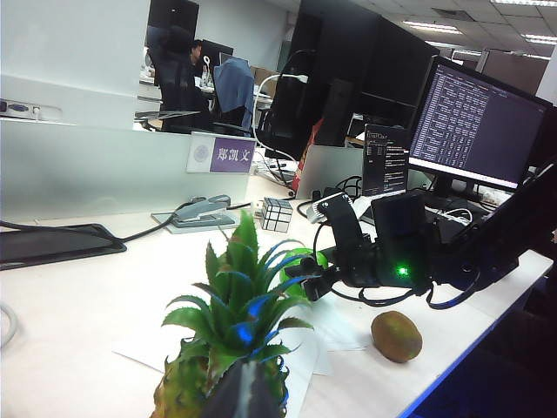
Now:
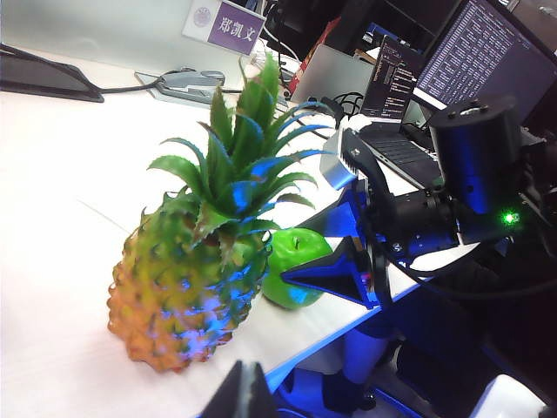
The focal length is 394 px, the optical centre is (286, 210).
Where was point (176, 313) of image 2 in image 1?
out of view
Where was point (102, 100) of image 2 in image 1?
[125, 249]
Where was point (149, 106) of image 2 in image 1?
[166, 244]
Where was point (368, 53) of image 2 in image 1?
[358, 138]
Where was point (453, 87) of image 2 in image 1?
[446, 148]
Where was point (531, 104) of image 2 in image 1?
[528, 143]
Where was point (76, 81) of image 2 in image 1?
[99, 239]
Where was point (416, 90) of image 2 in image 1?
[411, 159]
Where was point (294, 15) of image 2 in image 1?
[283, 125]
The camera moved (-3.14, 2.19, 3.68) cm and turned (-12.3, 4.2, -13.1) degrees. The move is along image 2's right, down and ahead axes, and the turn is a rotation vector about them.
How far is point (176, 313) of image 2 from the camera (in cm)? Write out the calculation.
Same point in image 1: out of view, so can't triangulate
Depth by eye ≈ 24.8 cm
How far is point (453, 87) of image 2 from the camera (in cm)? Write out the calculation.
Same point in image 1: (446, 148)
Lens distortion: small
With the camera's turn undone = (446, 148) rotated by (12.3, -4.2, 13.1) degrees = (440, 97)
Parallax in x = 440 - 453 = -13 px
Pixels from centre = 440 - 286 = 154 px
Depth = (focal length × move right - pixels from centre × move ahead) / parallax = (394 × (-3.14) - 154 × 3.68) / (-13) = (-1237.16 - 566.72) / (-13) = -1803.88 / (-13) = 138.8 cm
